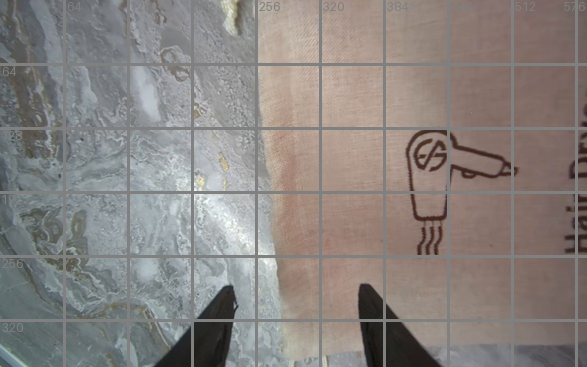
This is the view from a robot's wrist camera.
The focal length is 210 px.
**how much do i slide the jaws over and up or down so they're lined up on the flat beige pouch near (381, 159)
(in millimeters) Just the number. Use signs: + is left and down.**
-53, -42

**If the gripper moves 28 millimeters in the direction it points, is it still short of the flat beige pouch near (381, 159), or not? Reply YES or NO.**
YES.

